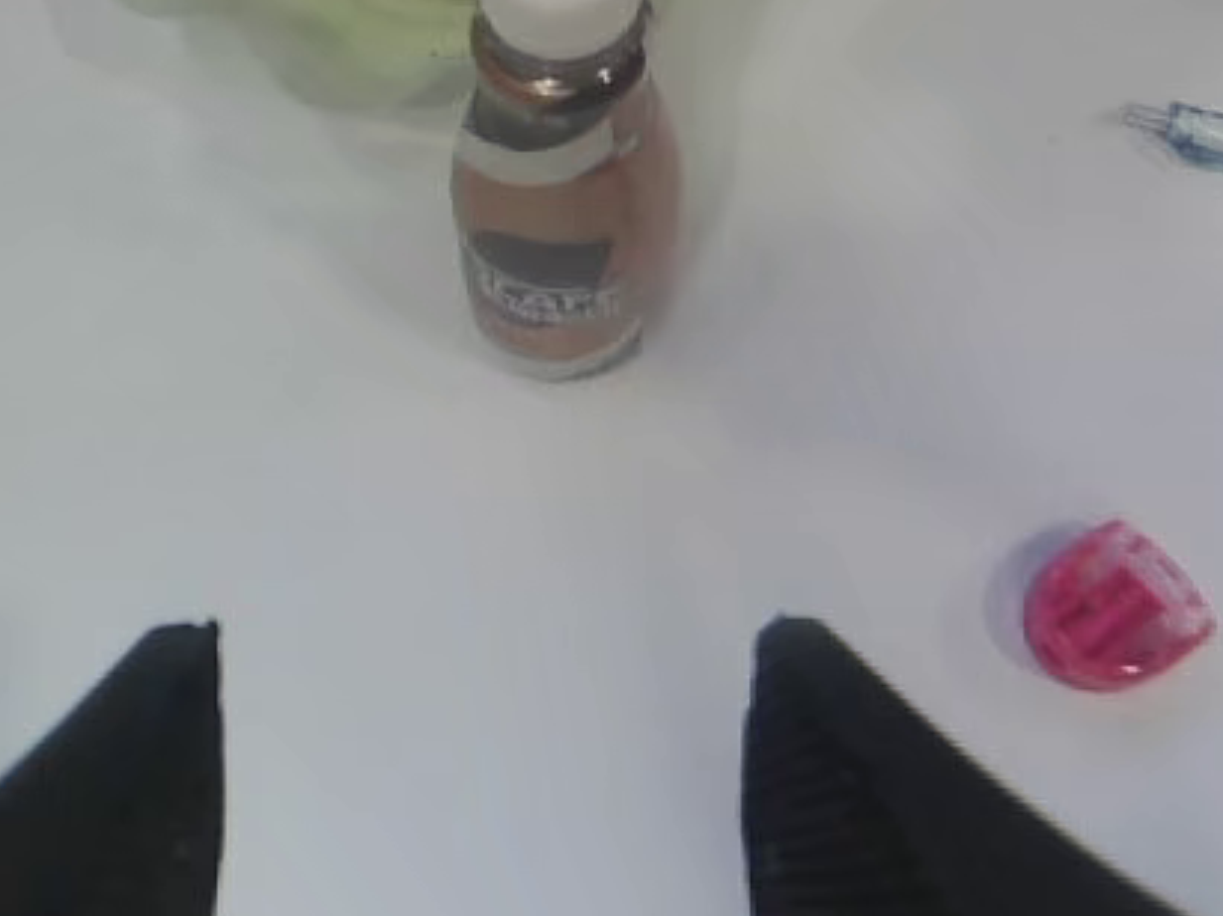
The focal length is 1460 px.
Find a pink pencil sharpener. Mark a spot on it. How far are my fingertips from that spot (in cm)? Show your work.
Where the fingertips would meet: pixel (483, 728), depth ≈ 12.0 cm
Pink pencil sharpener: pixel (1117, 614), depth ≈ 36.3 cm
Ahead = object depth - fingertip depth = 36.3 - 12.0 = 24.3 cm
Right of the fingertips ≈ 16.0 cm
Down from the fingertips ≈ 3.5 cm
Distance = √(ahead² + right² + down²) = √(24.3² + 16.0² + 3.5²) = 29.3 cm
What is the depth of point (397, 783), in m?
0.375
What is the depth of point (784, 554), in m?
0.389
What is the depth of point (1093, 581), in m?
0.366
